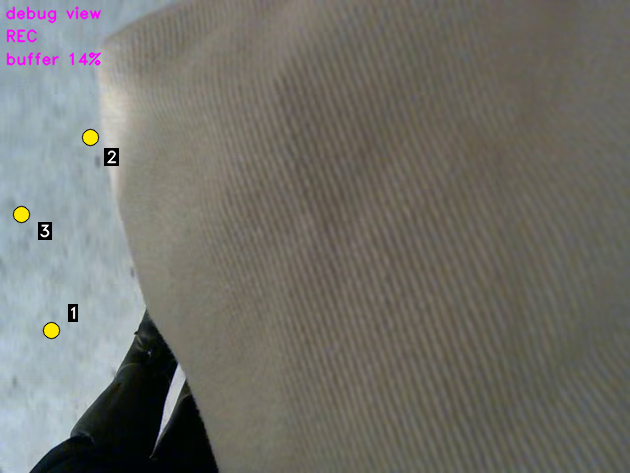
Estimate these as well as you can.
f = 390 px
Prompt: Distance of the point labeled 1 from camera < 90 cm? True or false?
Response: true

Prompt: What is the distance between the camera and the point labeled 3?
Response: 43.6 cm

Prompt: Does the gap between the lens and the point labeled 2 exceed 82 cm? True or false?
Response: false

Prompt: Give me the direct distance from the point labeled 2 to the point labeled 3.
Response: 12.1 cm

